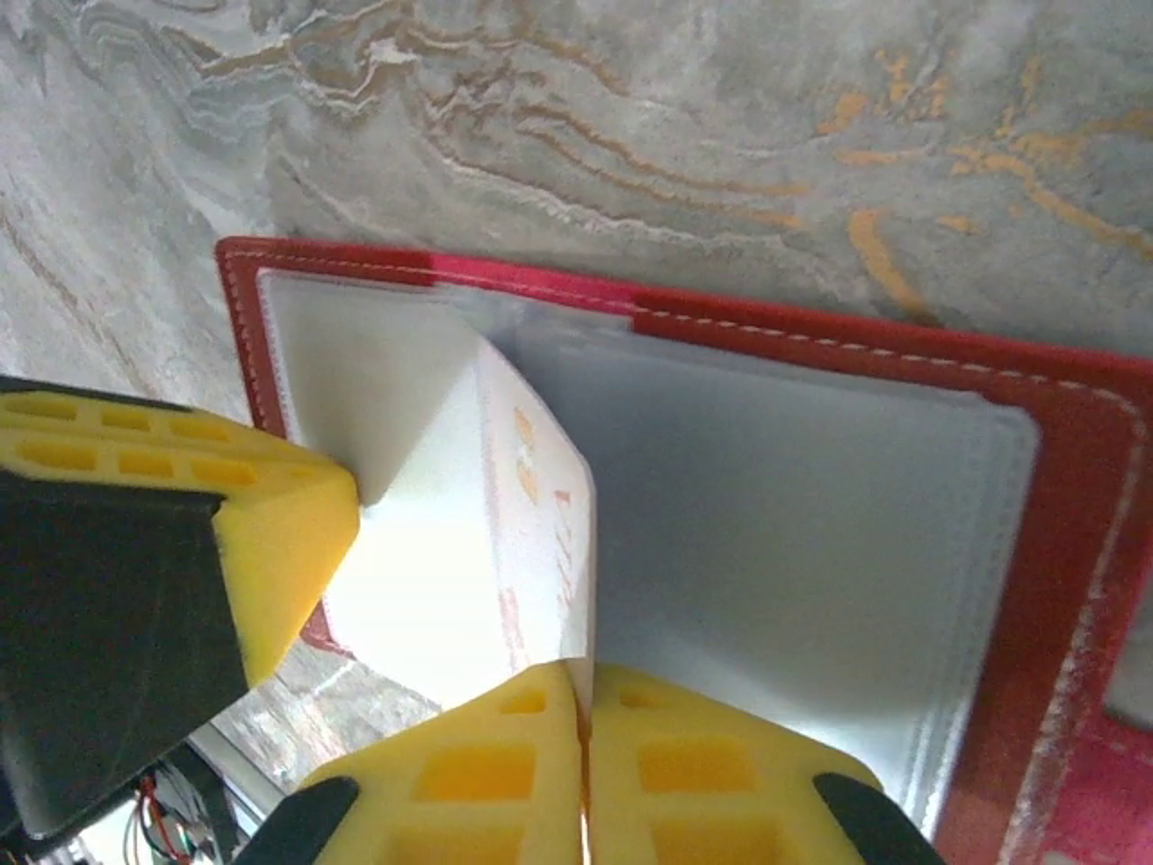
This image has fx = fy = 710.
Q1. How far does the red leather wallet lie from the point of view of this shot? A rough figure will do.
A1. about 3 in

